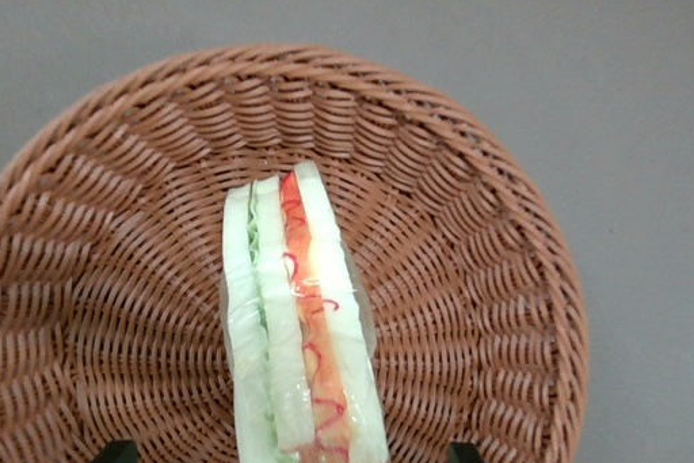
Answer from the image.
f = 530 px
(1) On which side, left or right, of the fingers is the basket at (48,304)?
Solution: Left
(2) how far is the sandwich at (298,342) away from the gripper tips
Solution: 36 mm
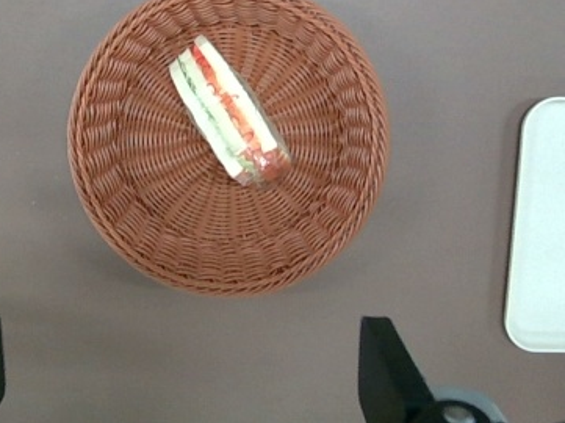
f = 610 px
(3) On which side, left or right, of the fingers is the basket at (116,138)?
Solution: Left
